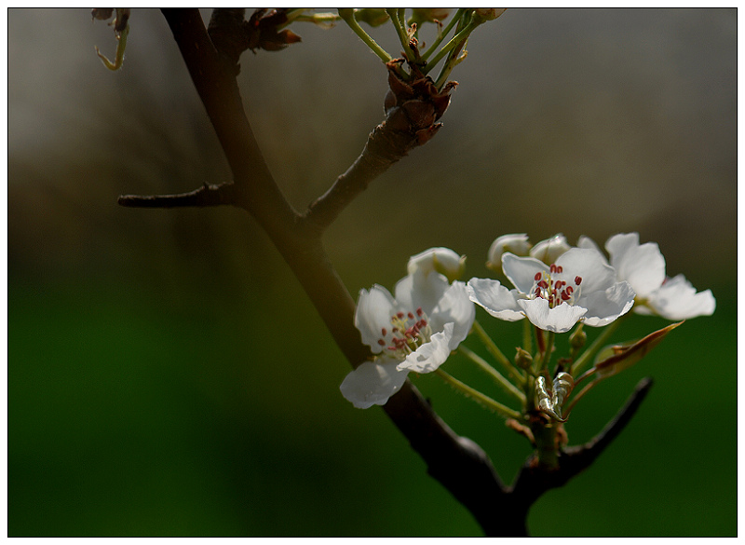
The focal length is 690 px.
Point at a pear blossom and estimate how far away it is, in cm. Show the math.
Location: (555, 291)
Edge pixels: (467, 289), (633, 291)
Size in pixels = √((633 - 467)² + (291 - 289)²) = 166 px
Real size ≈ 2.5 cm
Distance from the camera = focal length · real size / size in pixels = 690 · 2.5 / 166 = 10.4 cm
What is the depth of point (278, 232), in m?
0.106
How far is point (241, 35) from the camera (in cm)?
10.6
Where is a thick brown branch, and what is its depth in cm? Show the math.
Location: (313, 260)
Edge pixels: (164, 10), (477, 517)
Size in pixels = √((477 - 164)² + (517 - 10)²) = 596 px
Real size ≈ 9.2 cm
Distance from the camera = focal length · real size / size in pixels = 690 · 9.2 / 596 = 10.7 cm
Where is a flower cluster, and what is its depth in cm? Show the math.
Location: (531, 297)
Edge pixels: (349, 373), (710, 292)
Size in pixels = √((710 - 349)² + (373 - 292)²) = 370 px
Real size ≈ 5.8 cm
Distance from the camera = focal length · real size / size in pixels = 690 · 5.8 / 370 = 10.8 cm
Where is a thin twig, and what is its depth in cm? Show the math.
Location: (184, 197)
Edge pixels: (118, 202), (235, 194)
Size in pixels = √((235 - 118)² + (202 - 194)²) = 117 px
Real size ≈ 1.7 cm
Distance from the camera = focal length · real size / size in pixels = 690 · 1.7 / 117 = 10.0 cm
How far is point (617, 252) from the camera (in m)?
0.118
